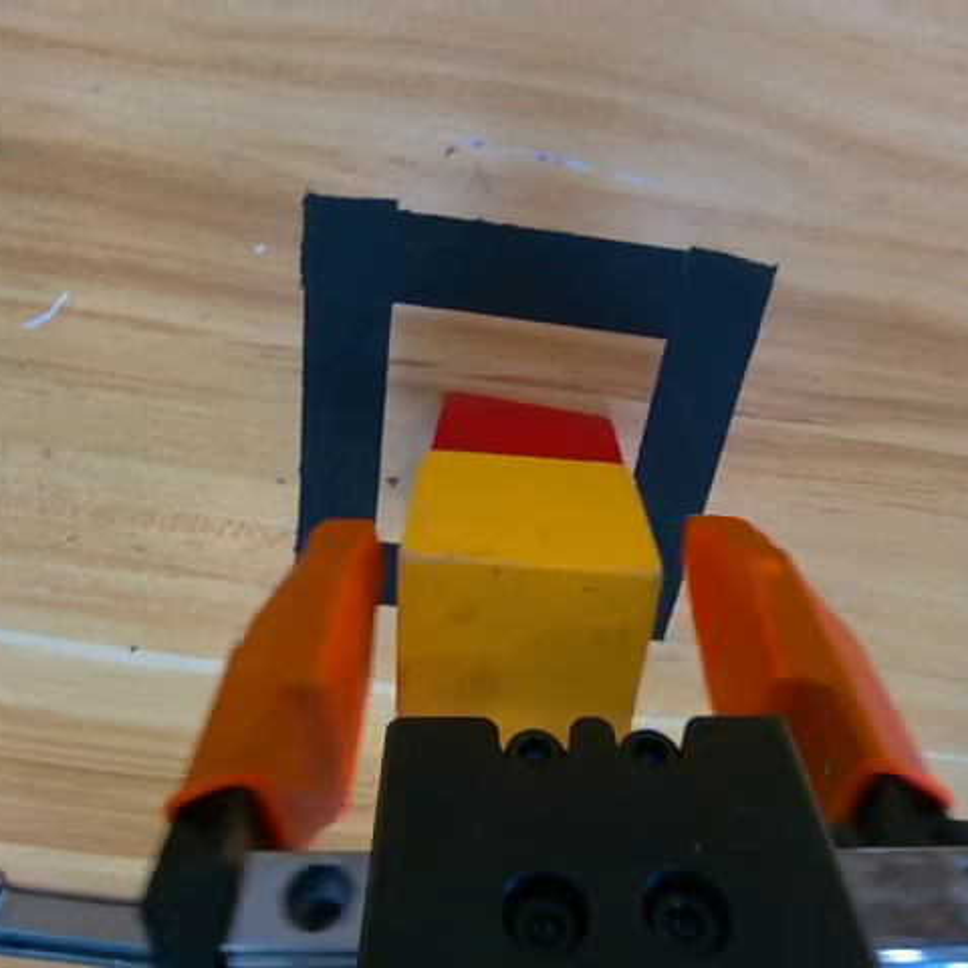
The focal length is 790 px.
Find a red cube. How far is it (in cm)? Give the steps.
Position in the image: (527, 430)
Edges: (439, 419), (615, 438)
Apparent span = sqrt((615 - 439)**2 + (438 - 419)**2) = 177 px
Actual span ~ 4.1 cm
Distance from the camera = focal length * actual span / apparent span = 790 * 4.1 / 177 = 18.3 cm
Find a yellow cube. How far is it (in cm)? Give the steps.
Position in the image: (519, 585)
Edges: (399, 590), (655, 609)
Apparent span = sqrt((655 - 399)**2 + (609 - 590)**2) = 257 px
Actual span ~ 3.8 cm
Distance from the camera = focal length * actual span / apparent span = 790 * 3.8 / 257 = 11.7 cm
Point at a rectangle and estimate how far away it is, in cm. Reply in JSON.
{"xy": [345, 366], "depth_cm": 18.4}
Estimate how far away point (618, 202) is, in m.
0.166
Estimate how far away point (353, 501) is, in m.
0.201
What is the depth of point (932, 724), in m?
0.229
